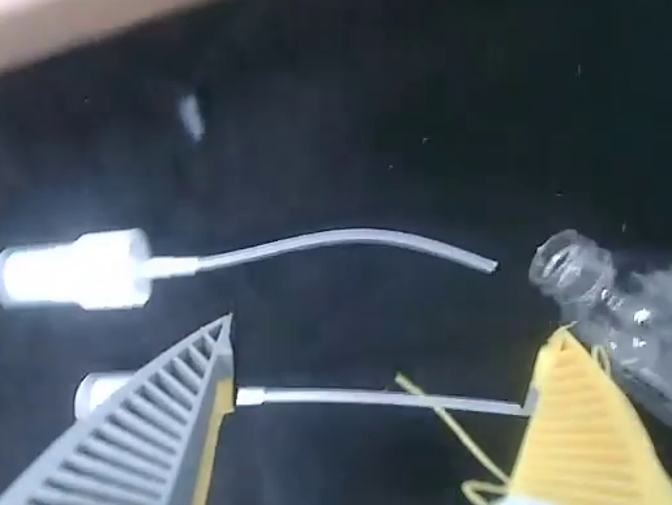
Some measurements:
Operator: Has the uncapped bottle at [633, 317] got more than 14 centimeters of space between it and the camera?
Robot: yes
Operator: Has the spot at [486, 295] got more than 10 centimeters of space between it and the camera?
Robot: yes
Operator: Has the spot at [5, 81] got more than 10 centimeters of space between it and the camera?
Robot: yes
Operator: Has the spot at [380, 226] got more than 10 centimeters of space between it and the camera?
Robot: yes
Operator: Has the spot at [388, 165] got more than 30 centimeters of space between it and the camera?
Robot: no
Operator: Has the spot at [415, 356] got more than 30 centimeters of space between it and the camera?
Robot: no
